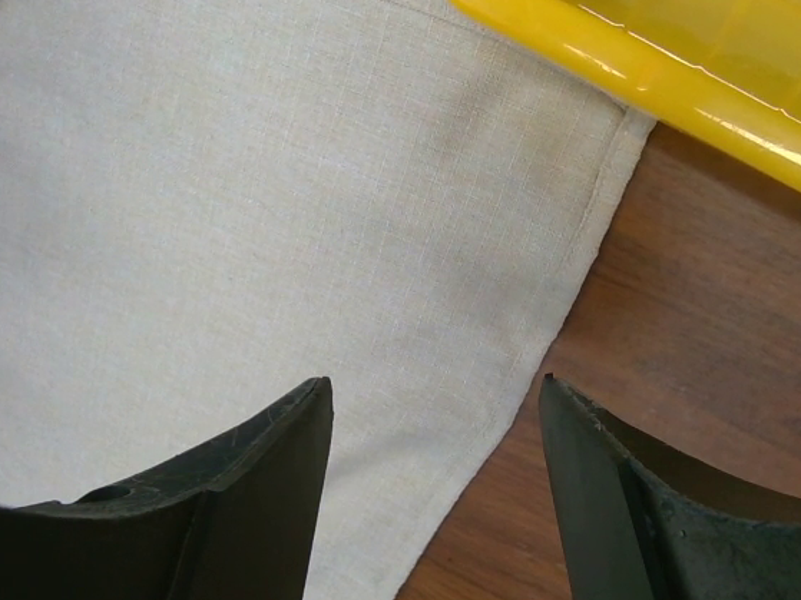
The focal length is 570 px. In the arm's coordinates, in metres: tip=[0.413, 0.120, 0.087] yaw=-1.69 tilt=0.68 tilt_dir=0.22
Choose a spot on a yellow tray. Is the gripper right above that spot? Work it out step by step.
Yellow tray: at (764, 62)
Spot straight below the gripper: (487, 322)
Gap right in the picture ≈ 0.085 m
Gap up in the picture ≈ 0.089 m
Picture right, in the arm's axes = (cos(yaw), sin(yaw)) = (cos(-1.69), sin(-1.69)) = (-0.119, -0.993)
Picture up, in the arm's axes = (-sin(yaw), cos(yaw)) = (0.993, -0.119)
Move = gap right · picture right + gap up · picture up = 0.085 · (-0.119, -0.993) + 0.089 · (0.993, -0.119) = (0.078, -0.095) m
New position = tip + move = (0.413, 0.120) + (0.078, -0.095) = (0.491, 0.025) m
Length of the move = √(0.078² + (-0.095)²) = 0.123 m
Lined up (within 0.02 m)? 0.123 ≥ 0.02, so no
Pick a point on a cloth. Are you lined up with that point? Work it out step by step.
Cloth: at (254, 182)
Spot straight below the gripper: (487, 322)
Gap right in the picture ≈ -0.097 m
Gap up in the picture ≈ 0.053 m
Picture right, in the arm's axes = (cos(yaw), sin(yaw)) = (cos(-1.69), sin(-1.69)) = (-0.119, -0.993)
Picture up, in the arm's axes = (-sin(yaw), cos(yaw)) = (0.993, -0.119)
Move = gap right · picture right + gap up · picture up = -0.097 · (-0.119, -0.993) + 0.053 · (0.993, -0.119) = (0.064, 0.090) m
New position = tip + move = (0.413, 0.120) + (0.064, 0.090) = (0.477, 0.210) m
Length of the move = √(0.064² + 0.090²) = 0.110 m
Lined up (within 0.02 m)? 0.110 ≥ 0.02, so no
